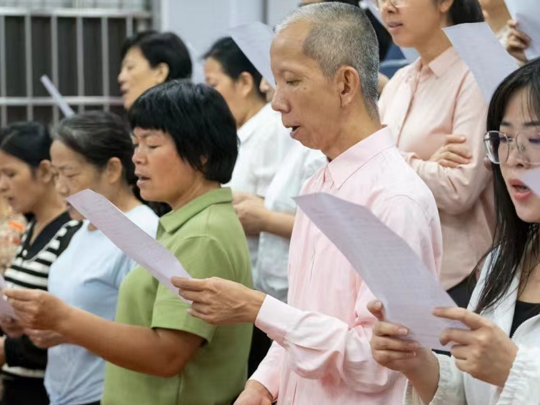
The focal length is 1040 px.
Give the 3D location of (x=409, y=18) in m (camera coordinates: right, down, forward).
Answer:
(0.32, -0.42, 2.36)

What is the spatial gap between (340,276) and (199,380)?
566 millimetres

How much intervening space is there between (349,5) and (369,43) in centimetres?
8

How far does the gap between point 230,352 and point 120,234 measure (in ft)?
1.78

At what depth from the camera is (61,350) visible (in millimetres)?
2620

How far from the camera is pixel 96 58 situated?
5.71 m

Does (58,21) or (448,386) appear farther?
(58,21)

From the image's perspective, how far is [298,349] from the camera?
161 cm

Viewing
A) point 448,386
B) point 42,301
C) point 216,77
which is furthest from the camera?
point 216,77

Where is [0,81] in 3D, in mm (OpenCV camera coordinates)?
(-1440, -649, 5547)

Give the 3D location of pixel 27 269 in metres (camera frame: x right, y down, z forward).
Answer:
(-0.68, 0.19, 2.90)

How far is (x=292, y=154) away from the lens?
276 centimetres

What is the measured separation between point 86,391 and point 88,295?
25cm

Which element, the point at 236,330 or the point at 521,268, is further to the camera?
the point at 236,330

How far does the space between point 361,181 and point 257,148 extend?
1.38m

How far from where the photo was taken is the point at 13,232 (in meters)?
3.35

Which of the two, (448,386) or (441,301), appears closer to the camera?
(441,301)

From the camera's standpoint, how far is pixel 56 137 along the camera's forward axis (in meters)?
2.79

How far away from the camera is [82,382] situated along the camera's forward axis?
8.46ft

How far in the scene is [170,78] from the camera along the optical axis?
11.6 ft

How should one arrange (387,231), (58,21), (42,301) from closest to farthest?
1. (387,231)
2. (42,301)
3. (58,21)

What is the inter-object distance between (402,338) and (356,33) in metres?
0.59

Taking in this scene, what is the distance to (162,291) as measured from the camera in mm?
2052
